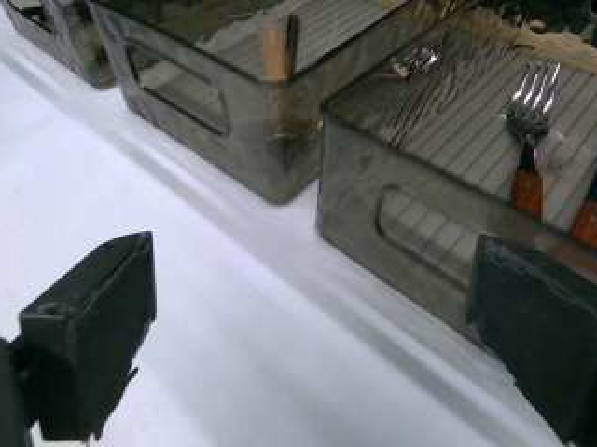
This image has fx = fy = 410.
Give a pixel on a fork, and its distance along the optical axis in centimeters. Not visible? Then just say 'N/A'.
[530, 121], 27 centimeters

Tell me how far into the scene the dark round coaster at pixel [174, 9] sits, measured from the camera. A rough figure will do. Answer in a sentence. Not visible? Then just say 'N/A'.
N/A

